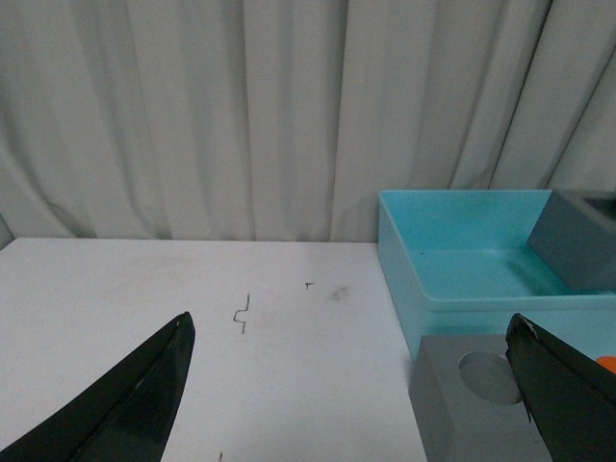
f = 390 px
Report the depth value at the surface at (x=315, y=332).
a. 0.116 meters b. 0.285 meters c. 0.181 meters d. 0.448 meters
d
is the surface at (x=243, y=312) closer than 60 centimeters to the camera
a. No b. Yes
b
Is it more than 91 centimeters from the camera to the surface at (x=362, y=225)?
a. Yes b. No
b
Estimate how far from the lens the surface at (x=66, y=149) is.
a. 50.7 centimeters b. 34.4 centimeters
a
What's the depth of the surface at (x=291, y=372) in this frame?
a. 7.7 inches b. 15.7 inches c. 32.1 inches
b
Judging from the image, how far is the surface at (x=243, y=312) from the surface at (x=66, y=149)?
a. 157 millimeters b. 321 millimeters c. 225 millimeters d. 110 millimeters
b
